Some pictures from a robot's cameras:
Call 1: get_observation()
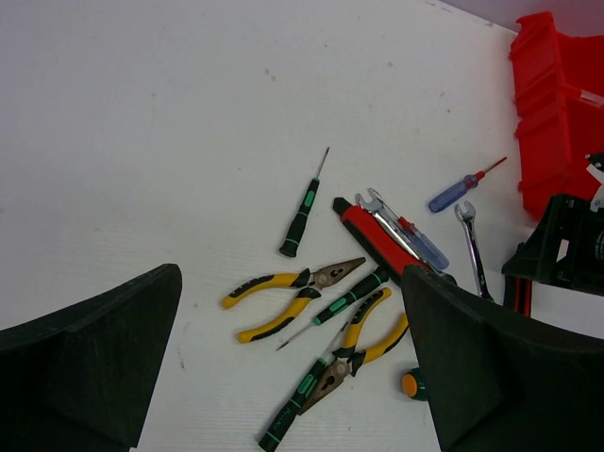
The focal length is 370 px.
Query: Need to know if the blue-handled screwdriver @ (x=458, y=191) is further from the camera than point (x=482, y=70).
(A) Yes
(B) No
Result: B
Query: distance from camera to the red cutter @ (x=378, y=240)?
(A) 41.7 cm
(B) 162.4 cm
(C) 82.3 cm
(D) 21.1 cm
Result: A
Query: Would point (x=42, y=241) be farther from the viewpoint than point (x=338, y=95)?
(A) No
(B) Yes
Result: A
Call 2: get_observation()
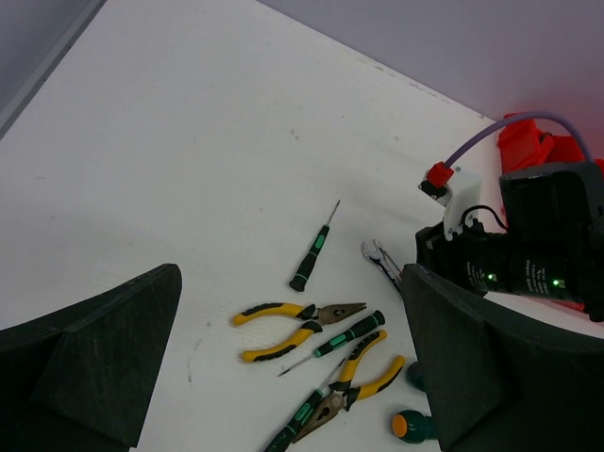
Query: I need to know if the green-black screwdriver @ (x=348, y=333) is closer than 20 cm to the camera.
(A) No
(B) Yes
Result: A
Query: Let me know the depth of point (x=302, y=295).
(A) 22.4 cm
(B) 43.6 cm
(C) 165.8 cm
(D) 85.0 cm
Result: B
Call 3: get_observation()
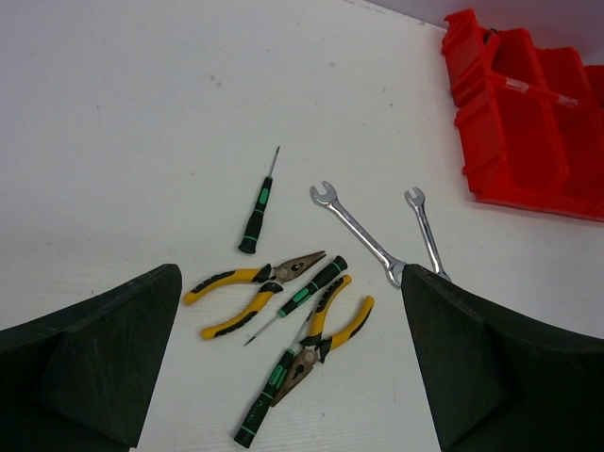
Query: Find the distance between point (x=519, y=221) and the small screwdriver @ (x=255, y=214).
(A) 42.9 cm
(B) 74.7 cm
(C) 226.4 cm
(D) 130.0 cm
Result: A
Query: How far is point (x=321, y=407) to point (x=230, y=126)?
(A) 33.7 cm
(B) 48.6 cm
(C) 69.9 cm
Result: A
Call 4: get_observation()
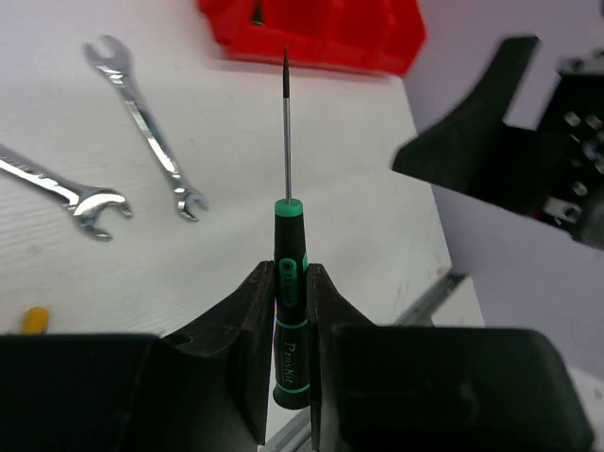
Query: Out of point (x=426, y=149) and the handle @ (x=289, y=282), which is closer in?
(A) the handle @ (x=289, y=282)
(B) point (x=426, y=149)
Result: A
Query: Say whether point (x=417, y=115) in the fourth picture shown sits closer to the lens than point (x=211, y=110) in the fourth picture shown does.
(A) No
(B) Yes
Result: A
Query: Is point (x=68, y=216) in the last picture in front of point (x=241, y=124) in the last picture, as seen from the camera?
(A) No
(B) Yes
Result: B
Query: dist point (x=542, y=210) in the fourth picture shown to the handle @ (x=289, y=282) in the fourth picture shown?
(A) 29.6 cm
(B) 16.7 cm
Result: B
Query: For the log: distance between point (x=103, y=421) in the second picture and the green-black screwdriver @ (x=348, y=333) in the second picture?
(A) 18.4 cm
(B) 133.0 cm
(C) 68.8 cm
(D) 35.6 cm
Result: D
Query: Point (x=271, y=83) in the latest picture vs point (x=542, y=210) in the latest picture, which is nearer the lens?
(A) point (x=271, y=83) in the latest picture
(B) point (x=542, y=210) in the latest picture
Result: B
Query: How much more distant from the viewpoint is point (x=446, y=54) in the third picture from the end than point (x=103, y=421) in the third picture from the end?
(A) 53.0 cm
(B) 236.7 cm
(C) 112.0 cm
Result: A
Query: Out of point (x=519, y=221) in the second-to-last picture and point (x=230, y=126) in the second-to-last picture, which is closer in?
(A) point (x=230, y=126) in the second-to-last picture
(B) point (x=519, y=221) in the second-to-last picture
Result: A
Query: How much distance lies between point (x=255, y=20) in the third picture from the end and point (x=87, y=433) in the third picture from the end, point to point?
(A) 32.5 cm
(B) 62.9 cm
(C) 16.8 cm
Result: B
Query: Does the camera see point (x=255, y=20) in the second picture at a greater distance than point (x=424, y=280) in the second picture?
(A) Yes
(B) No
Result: A
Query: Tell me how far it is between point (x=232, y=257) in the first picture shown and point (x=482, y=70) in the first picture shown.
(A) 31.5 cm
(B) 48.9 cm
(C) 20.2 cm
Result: B
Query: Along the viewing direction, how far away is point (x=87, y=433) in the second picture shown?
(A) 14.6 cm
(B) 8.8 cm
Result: B
